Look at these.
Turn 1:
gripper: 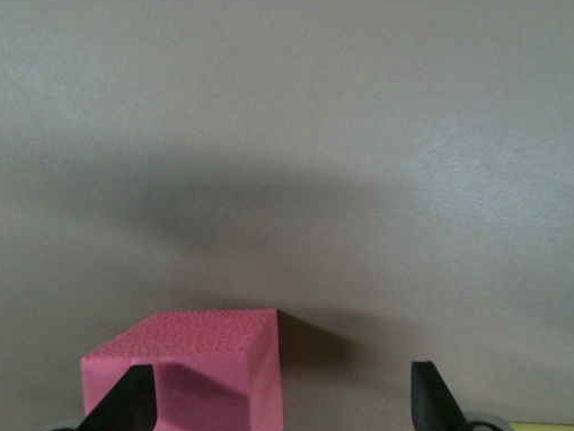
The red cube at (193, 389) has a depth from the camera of 15 centimetres.
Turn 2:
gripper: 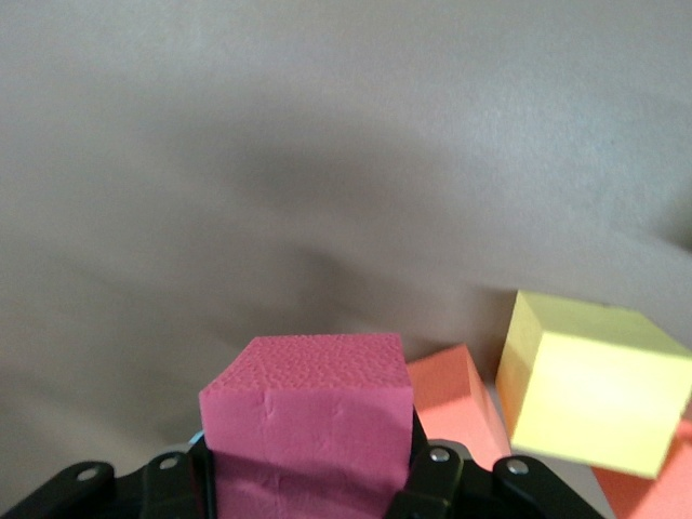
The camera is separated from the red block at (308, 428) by 11 centimetres.
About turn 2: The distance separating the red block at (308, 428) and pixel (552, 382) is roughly 12 centimetres.
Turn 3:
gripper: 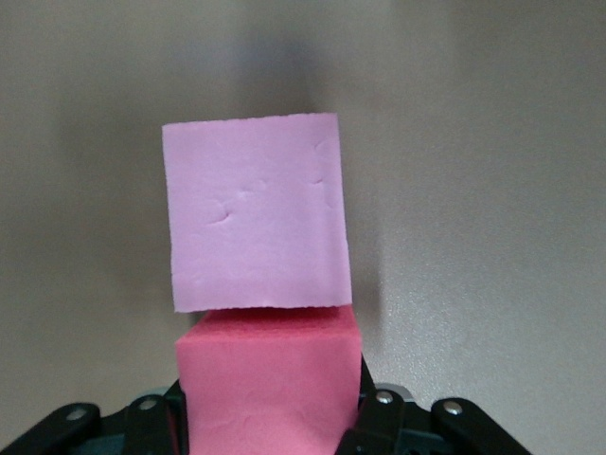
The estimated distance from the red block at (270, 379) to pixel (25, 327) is 15 centimetres.
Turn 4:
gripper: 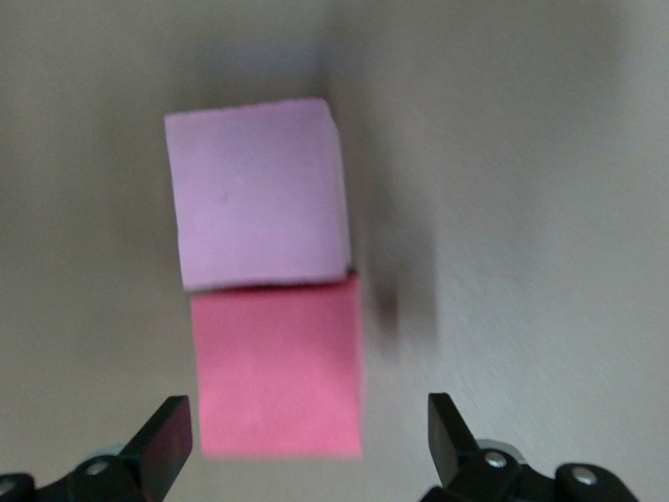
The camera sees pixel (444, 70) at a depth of 19 centimetres.
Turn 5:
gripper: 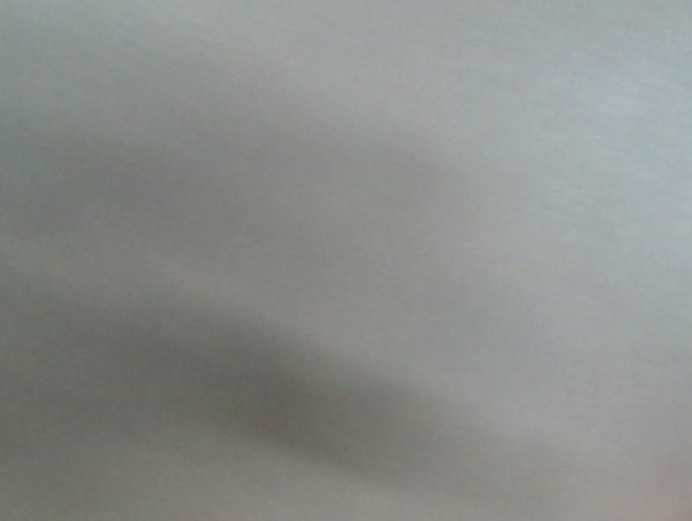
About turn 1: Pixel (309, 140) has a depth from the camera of 20 centimetres.
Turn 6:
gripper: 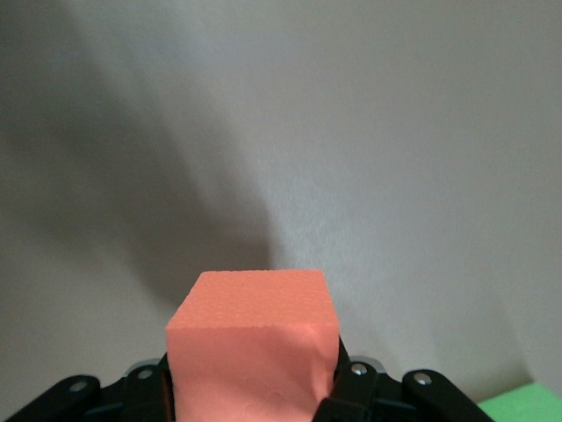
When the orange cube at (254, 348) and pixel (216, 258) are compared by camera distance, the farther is pixel (216, 258).
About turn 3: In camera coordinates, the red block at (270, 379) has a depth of 11 centimetres.
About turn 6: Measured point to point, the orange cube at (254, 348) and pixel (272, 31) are 18 centimetres apart.
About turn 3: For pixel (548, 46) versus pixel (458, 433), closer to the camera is pixel (458, 433).
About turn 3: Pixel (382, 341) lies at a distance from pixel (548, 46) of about 16 centimetres.
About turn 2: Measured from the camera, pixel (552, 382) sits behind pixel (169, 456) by 7 centimetres.
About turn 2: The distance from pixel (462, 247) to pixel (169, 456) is 17 centimetres.
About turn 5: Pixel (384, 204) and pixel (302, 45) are 5 centimetres apart.
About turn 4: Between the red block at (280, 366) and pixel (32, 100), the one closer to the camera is the red block at (280, 366).
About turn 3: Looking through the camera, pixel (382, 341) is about 17 centimetres away.
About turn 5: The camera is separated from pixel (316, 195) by 26 centimetres.
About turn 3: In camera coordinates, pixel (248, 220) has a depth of 11 centimetres.
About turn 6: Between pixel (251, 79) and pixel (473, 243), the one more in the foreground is pixel (251, 79).
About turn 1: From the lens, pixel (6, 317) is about 23 centimetres away.
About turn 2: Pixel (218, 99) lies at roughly 24 centimetres from the camera.
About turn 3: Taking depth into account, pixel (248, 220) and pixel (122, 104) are 12 centimetres apart.
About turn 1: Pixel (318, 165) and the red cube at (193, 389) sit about 11 centimetres from each other.
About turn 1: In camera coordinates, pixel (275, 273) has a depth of 20 centimetres.
